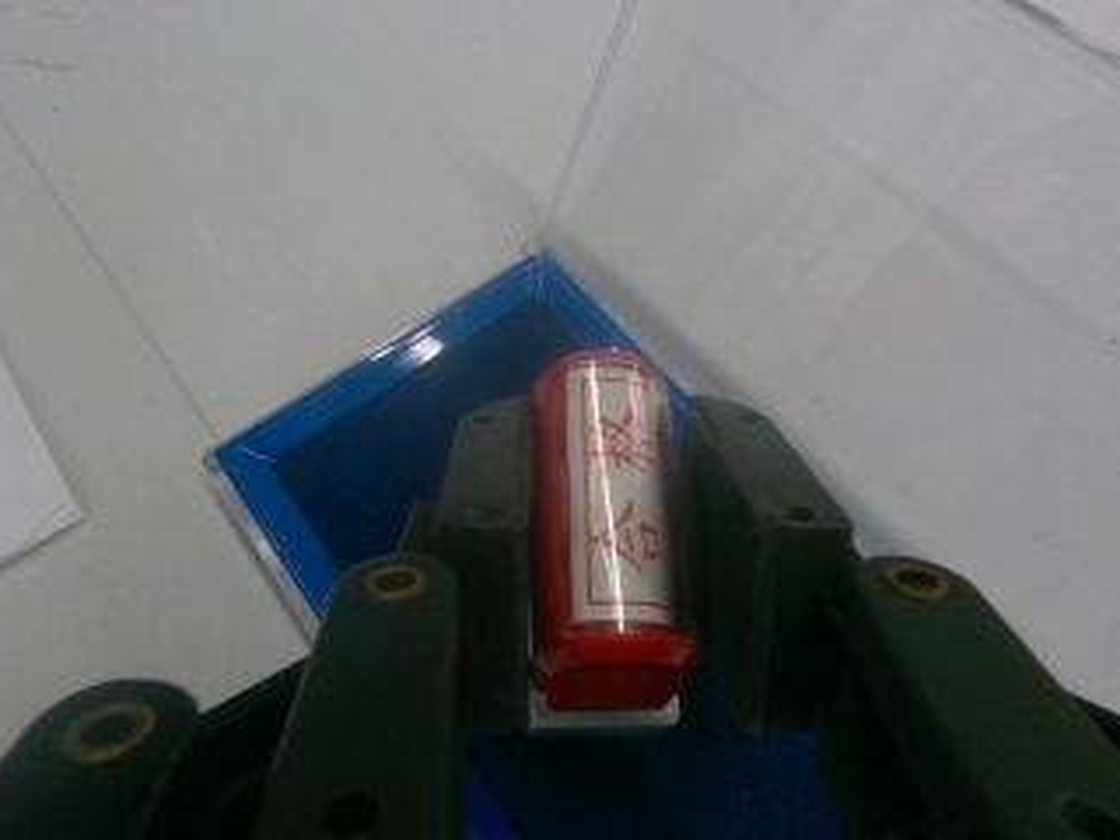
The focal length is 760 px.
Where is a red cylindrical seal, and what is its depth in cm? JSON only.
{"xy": [610, 649], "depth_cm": 8.3}
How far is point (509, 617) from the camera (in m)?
0.077
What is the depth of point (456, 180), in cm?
20.5
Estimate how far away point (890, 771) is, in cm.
6.1
